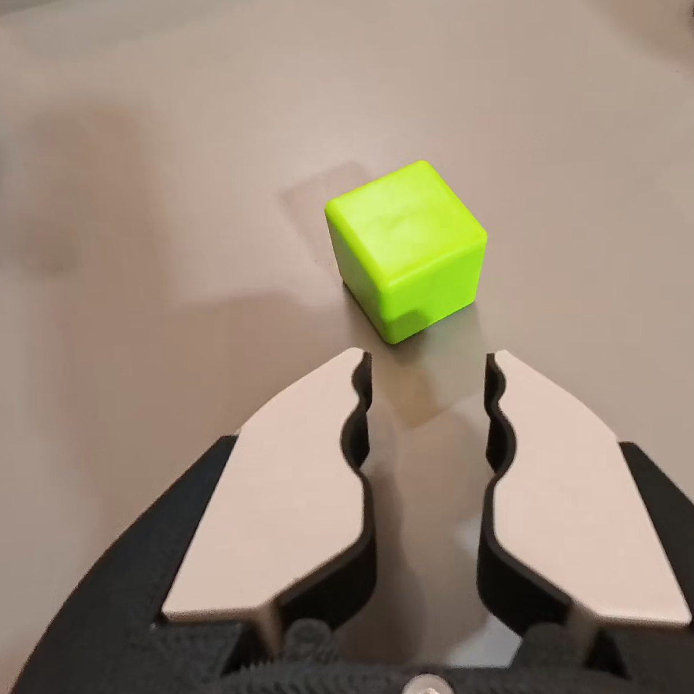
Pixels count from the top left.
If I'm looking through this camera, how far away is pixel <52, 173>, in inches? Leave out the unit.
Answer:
9.7
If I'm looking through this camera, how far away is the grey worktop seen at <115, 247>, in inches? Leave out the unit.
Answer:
8.8
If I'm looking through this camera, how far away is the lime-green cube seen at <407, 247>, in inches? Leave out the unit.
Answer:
5.9
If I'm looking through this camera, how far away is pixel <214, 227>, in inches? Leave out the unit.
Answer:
8.7
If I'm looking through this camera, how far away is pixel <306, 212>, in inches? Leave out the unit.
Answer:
8.6
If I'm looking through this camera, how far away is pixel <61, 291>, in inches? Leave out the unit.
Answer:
8.5
